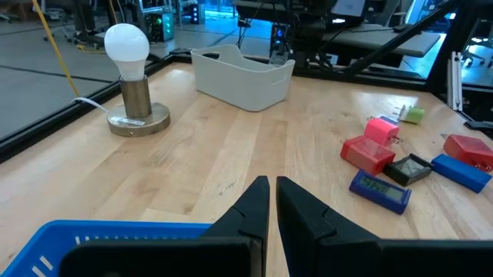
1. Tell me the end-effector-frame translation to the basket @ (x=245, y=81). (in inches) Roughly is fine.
left: 1 inch, then up: 0 inches, then forward: 15 inches
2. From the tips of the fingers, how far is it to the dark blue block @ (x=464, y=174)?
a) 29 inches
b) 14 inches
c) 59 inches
b) 14 inches
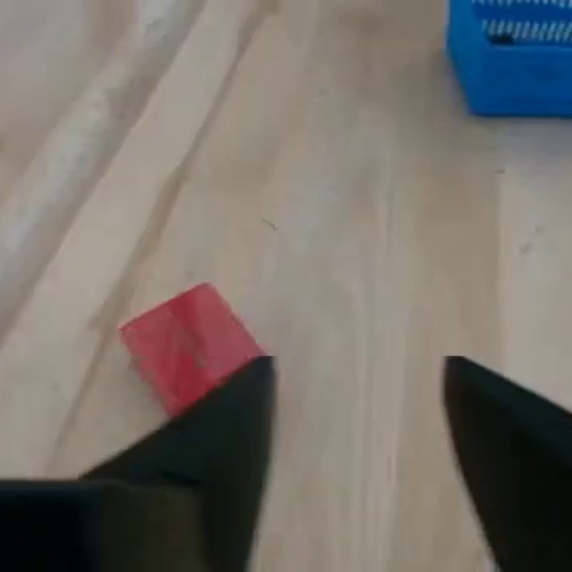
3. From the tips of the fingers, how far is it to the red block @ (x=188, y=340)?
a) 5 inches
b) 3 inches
a) 5 inches
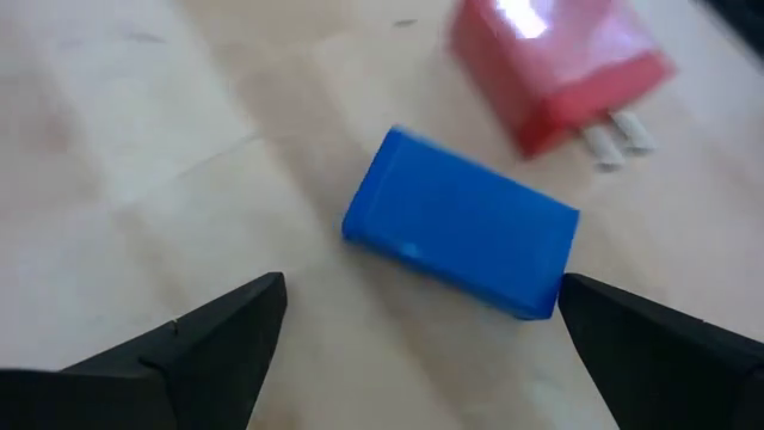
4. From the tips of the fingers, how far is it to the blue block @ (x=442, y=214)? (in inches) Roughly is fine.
1 inch
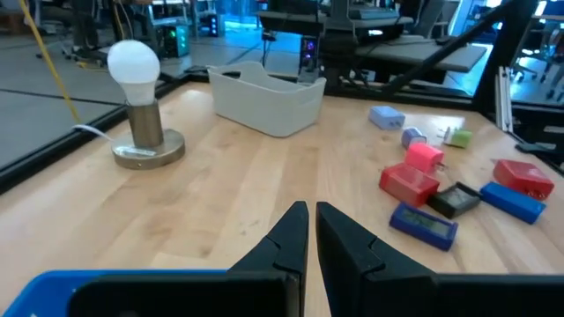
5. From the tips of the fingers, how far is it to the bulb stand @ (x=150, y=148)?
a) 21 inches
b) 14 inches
b) 14 inches
